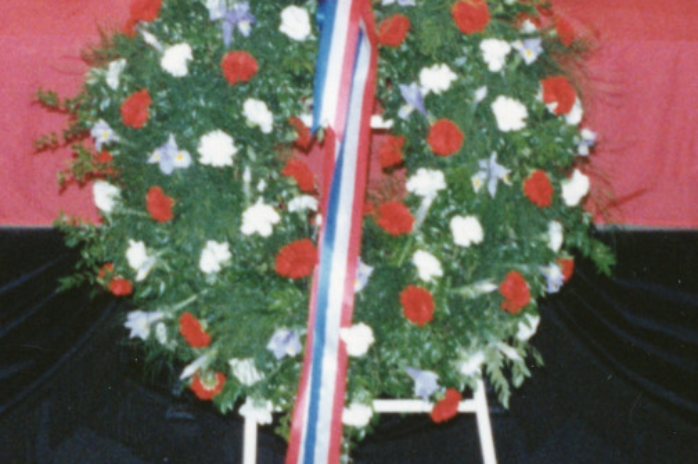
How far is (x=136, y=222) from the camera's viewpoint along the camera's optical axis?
2.48 m

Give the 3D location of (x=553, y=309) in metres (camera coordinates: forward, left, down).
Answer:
(3.16, -0.44, 0.17)

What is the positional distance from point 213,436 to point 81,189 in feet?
1.98

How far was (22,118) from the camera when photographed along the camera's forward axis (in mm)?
3032

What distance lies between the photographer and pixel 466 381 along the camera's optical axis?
2.48 meters

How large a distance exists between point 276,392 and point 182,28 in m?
0.64

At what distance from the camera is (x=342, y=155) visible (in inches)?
94.0

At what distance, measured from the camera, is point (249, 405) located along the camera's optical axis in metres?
2.51

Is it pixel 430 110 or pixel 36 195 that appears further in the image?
pixel 36 195

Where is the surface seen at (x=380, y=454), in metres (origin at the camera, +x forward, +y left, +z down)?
(3.21, -0.07, 0.48)

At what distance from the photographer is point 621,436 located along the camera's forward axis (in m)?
3.21

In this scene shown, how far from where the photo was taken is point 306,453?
241 centimetres

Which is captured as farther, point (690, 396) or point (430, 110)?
point (690, 396)

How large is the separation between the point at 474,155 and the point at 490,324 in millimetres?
282

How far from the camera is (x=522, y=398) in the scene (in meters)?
3.18

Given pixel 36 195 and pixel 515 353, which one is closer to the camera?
pixel 515 353

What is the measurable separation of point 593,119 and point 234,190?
37.8 inches

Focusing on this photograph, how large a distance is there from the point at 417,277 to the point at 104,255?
0.57m

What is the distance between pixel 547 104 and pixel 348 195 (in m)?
0.39

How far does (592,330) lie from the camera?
125 inches

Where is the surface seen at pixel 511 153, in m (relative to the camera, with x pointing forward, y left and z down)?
(2.45, -0.27, -0.13)
